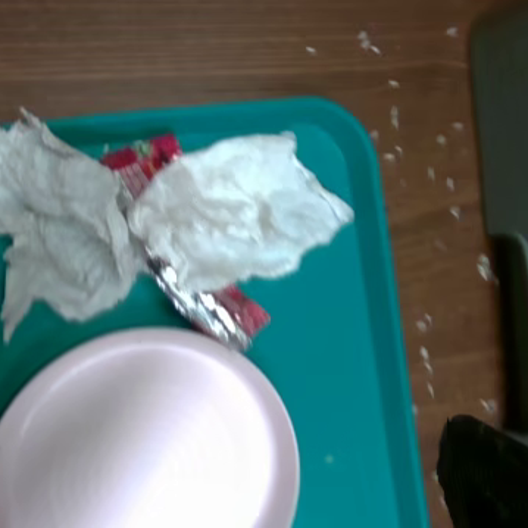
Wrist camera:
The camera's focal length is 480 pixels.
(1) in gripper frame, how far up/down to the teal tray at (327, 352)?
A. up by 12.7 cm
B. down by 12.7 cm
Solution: B
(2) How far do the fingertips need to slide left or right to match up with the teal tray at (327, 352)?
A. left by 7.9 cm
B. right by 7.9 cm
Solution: B
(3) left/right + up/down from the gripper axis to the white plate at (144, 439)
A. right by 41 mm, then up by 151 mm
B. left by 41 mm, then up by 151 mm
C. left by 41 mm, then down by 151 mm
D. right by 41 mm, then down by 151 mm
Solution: C
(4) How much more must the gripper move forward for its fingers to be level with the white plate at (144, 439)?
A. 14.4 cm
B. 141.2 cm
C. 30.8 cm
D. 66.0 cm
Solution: A
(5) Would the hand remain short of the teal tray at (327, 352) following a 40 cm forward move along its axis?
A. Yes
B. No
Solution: B
